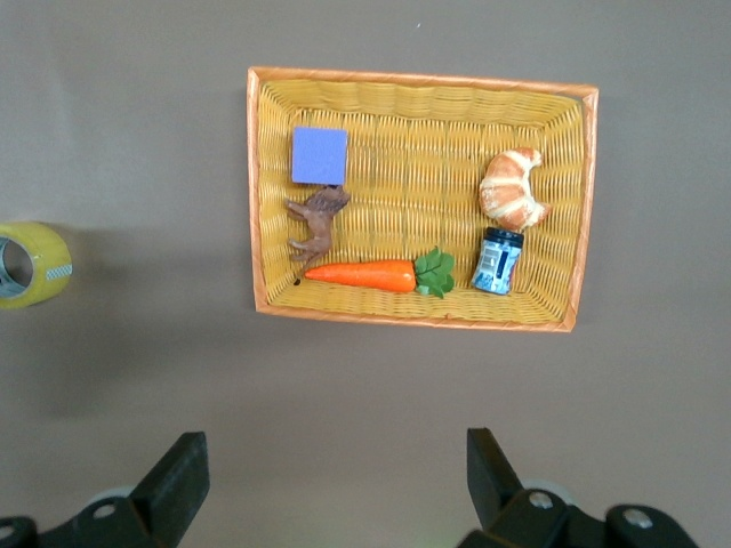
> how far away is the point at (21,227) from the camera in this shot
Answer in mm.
About 557 millimeters
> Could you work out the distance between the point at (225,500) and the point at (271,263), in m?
About 0.376 meters
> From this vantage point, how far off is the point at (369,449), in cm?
About 63.2 centimeters
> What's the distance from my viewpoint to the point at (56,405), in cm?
About 62.7 centimeters
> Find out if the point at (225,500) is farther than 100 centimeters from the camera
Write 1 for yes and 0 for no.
0
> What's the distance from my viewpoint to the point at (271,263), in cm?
About 54.2 centimeters
